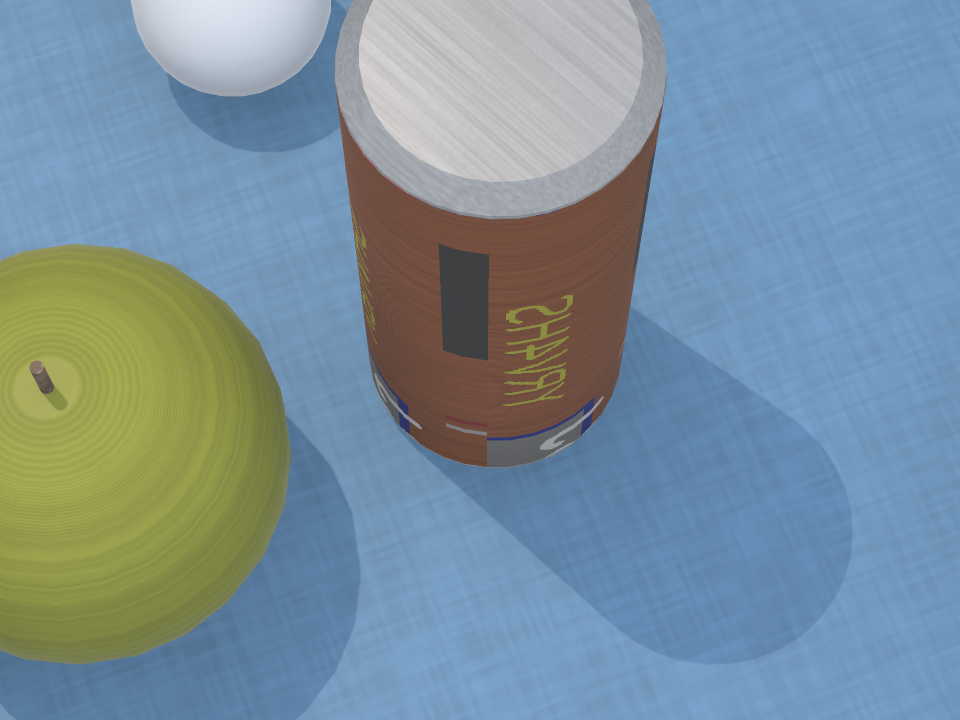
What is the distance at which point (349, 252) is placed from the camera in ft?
1.637

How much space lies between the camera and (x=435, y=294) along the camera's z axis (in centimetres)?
39.5

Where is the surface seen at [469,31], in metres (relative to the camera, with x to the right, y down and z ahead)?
(-0.002, -0.052, 0.367)

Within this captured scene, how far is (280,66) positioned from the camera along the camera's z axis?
488 millimetres

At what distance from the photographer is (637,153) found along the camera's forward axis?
364 mm

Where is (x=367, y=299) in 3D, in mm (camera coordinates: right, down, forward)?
(-21, -11, 434)

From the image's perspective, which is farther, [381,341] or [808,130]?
[808,130]

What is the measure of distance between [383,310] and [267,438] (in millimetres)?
33

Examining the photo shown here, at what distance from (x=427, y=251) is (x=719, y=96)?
15.2cm

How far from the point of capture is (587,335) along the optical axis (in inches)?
16.63

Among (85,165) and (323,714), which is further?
(85,165)

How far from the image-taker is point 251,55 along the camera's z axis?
48.2 cm

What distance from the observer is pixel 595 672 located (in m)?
0.466

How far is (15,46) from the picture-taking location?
0.517 m

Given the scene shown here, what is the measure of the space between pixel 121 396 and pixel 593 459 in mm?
114

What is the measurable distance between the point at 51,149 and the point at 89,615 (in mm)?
132

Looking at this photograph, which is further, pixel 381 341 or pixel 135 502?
pixel 381 341
